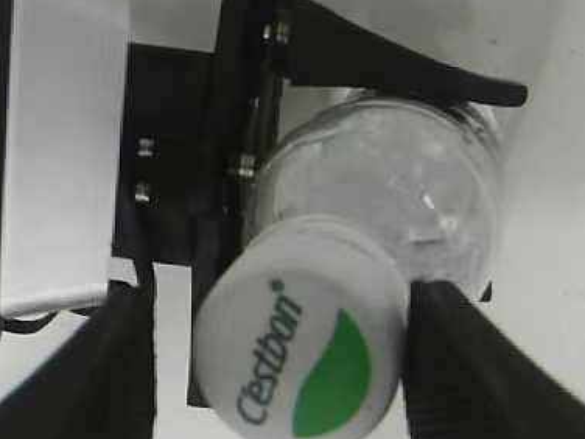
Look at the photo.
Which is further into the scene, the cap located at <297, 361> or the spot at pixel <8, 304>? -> the spot at pixel <8, 304>
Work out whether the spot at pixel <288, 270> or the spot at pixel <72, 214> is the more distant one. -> the spot at pixel <72, 214>
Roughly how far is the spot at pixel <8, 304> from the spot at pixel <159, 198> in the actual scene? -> 0.057m
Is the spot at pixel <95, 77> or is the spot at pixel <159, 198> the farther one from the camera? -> the spot at pixel <159, 198>
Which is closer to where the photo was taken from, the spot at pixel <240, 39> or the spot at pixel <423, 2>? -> the spot at pixel <240, 39>
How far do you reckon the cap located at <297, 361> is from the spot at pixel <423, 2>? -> 0.192m
